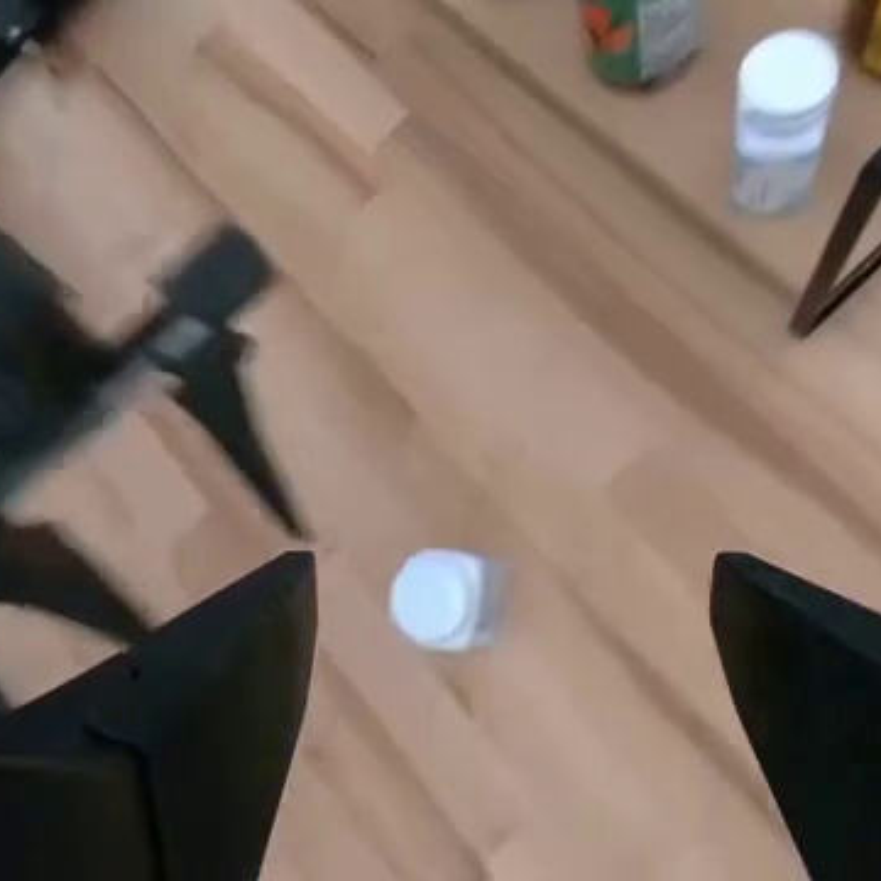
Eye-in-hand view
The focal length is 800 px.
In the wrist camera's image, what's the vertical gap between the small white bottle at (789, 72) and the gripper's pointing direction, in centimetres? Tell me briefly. Roughly 8.5 centimeters up.
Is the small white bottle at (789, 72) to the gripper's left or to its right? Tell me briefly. Going by the photo, right.
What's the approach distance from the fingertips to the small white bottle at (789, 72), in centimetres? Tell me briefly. 26.9 centimeters along the approach axis.
